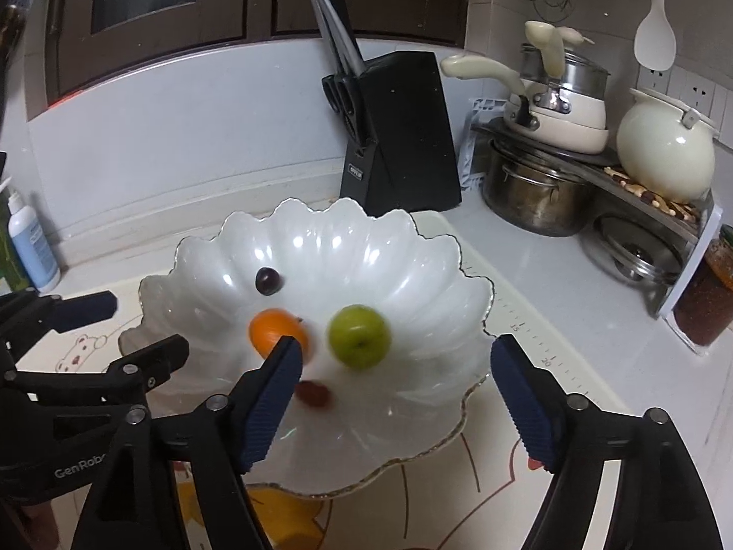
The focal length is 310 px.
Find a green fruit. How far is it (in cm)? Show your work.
Pixel: (359, 335)
Opposite edges: (345, 306), (372, 366)
Size in the image = sqrt((372 - 345)^2 + (366 - 306)^2) = 66 px
True size: about 5.0 cm
Depth = focal length * true size / size in the image = 310 * 5.0 / 66 = 23.5 cm
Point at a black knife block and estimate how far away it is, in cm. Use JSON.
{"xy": [404, 166], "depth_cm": 38.7}
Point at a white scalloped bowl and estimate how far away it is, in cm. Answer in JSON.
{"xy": [392, 412], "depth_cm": 19.8}
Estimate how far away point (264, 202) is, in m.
0.430
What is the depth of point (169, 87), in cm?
28.1
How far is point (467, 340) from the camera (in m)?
0.216
